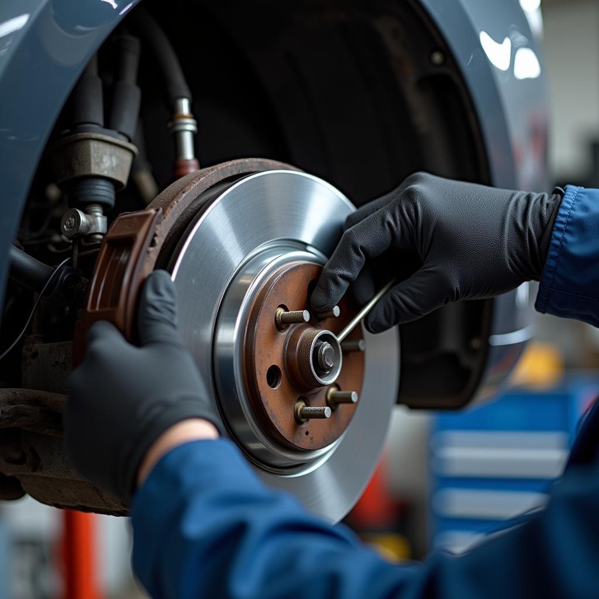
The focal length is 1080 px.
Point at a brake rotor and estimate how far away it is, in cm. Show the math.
Location: (248, 334)
Edges: (195, 176), (353, 502)
Apparent size = sqrt((353 - 195)^2 + (502 - 176)^2) = 362 px
Physical size: about 27.1 cm
Depth = focal length * physical size / apparent size = 1080 * 27.1 / 362 = 80.9 cm
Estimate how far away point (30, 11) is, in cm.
68.9
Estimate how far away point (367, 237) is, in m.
0.852
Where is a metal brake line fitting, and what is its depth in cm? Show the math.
Location: (183, 138)
Edges: (181, 97), (185, 174)
Apparent size = sqrt((185 - 181)^2 + (174 - 97)^2) = 77 px
Physical size: about 6.3 cm
Depth = focal length * physical size / apparent size = 1080 * 6.3 / 77 = 88.4 cm
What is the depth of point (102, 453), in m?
0.684
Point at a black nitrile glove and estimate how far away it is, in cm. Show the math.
Location: (443, 245)
Edges: (320, 275), (554, 218)
Apparent size = sqrt((554 - 320)^2 + (275 - 218)^2) = 241 px
Physical size: about 19.5 cm
Depth = focal length * physical size / apparent size = 1080 * 19.5 / 241 = 87.4 cm
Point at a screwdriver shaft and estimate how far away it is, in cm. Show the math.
Location: (364, 311)
Edges: (338, 340), (394, 279)
Apparent size = sqrt((394 - 338)^2 + (340 - 279)^2) = 83 px
Physical size: about 6.7 cm
Depth = focal length * physical size / apparent size = 1080 * 6.7 / 83 = 87.2 cm
